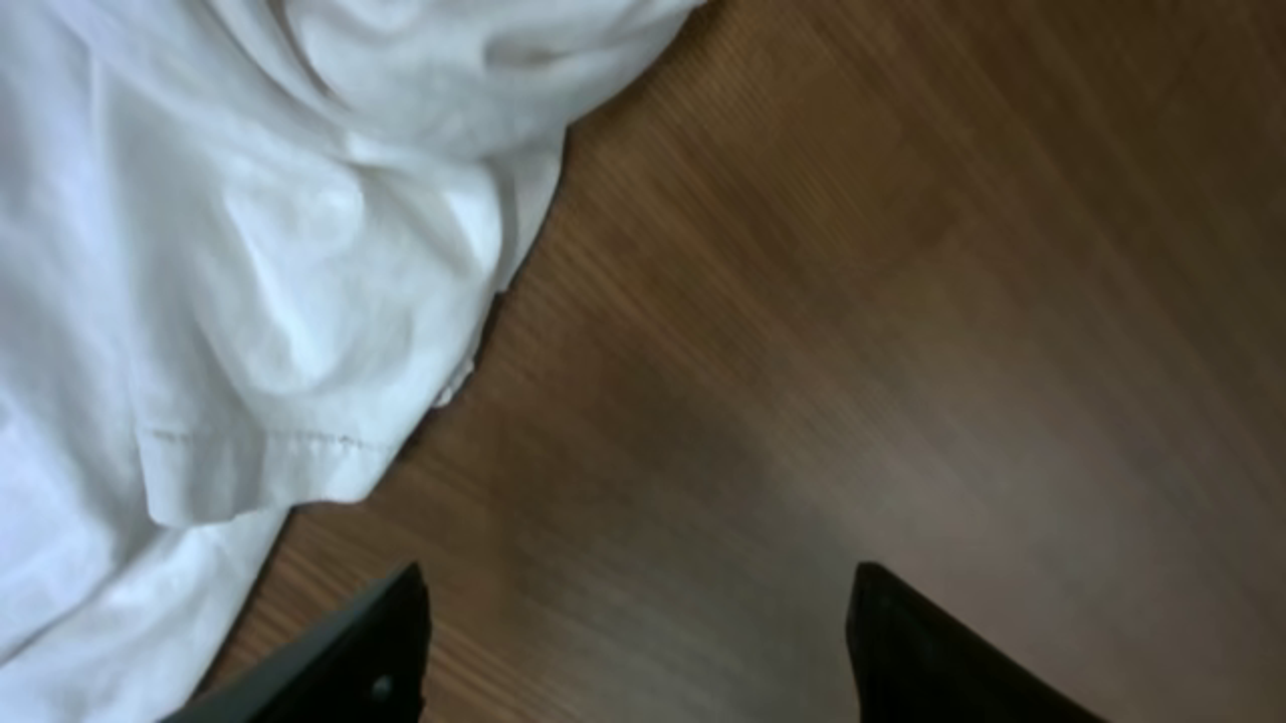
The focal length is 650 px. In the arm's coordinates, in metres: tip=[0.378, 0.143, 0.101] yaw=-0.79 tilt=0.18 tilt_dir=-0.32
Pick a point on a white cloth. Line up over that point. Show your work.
White cloth: pixel (278, 157)
Spot straight below the gripper: (582, 338)
Gap right in the picture ≈ -0.065 m
Gap up in the picture ≈ 0.056 m
Picture right, in the arm's axes = (cos(yaw), sin(yaw)) = (cos(-0.79), sin(-0.79)) = (0.704, -0.710)
Picture up, in the arm's axes = (-sin(yaw), cos(yaw)) = (0.710, 0.704)
Move = gap right × picture right + gap up × picture up = -0.065 × (0.704, -0.710) + 0.056 × (0.710, 0.704) = (-0.006, 0.086) m
New position = tip + move = (0.378, 0.143) + (-0.006, 0.086) = (0.372, 0.229) m
Length of the move = √((-0.006)² + 0.086²) = 0.086 m
Lined up before the move (within 0.02 m)? 0.086 ≥ 0.02, so no
